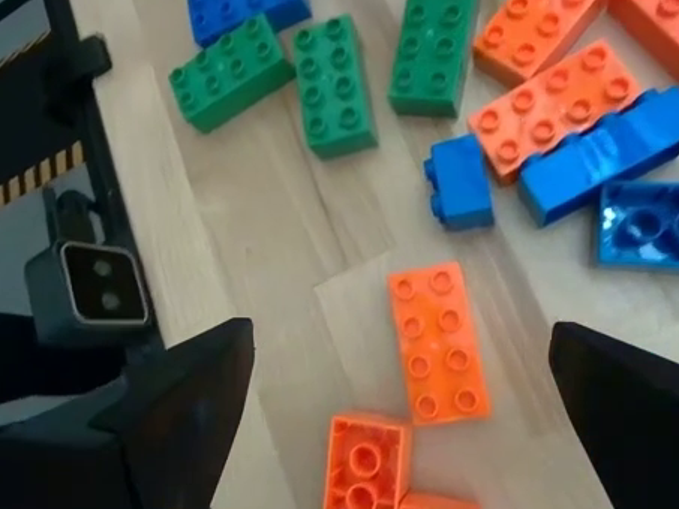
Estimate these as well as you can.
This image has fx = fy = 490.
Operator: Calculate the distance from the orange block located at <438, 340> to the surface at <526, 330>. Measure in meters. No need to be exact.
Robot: 0.04 meters
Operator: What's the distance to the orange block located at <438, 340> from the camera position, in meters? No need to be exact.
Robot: 0.20 meters
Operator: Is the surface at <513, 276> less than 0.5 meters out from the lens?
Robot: yes
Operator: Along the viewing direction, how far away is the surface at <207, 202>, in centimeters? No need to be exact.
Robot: 27 centimeters
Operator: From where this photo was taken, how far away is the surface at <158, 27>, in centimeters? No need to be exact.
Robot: 30 centimeters
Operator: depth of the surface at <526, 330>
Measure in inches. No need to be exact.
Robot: 8 inches
